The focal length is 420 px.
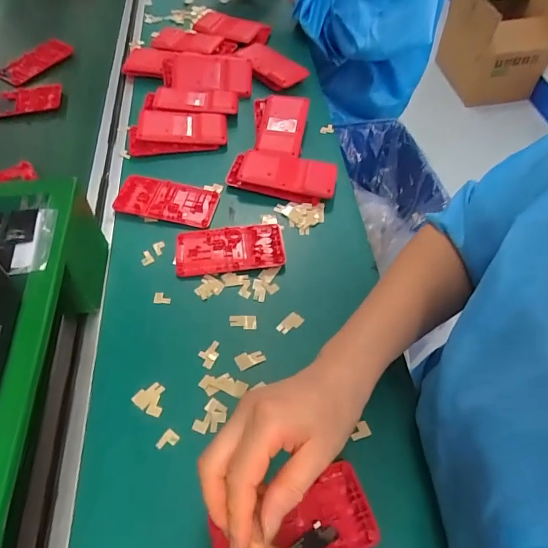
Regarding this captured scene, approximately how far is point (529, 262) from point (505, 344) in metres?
0.05

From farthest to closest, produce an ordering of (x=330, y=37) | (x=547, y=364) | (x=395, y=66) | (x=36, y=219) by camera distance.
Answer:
(x=395, y=66) → (x=330, y=37) → (x=36, y=219) → (x=547, y=364)

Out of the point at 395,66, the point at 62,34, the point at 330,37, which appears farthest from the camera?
the point at 62,34

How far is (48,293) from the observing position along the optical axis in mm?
336

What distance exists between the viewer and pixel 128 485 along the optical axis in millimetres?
643

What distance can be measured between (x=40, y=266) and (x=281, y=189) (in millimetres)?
290

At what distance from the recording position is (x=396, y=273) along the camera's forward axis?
1.225ft

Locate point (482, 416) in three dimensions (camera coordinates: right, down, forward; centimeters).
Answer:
(12.9, 8.8, 26.8)

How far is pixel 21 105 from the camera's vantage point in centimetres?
62.9

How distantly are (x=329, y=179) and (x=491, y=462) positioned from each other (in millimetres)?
361

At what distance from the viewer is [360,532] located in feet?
1.08

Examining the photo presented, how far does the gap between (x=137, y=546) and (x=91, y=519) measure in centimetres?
8.2

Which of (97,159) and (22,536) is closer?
(22,536)

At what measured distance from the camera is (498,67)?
5.300ft

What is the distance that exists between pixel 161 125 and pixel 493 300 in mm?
477

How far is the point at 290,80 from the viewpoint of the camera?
2.139 feet

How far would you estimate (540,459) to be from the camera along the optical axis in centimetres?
23.3

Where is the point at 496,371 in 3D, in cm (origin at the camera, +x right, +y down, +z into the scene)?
(13.5, 5.9, 26.4)

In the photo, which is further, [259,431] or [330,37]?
[330,37]

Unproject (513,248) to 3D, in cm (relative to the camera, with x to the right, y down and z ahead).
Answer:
(14.0, -1.5, 25.2)

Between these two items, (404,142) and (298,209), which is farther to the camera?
(404,142)

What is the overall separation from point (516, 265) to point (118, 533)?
661mm

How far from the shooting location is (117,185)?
0.55m
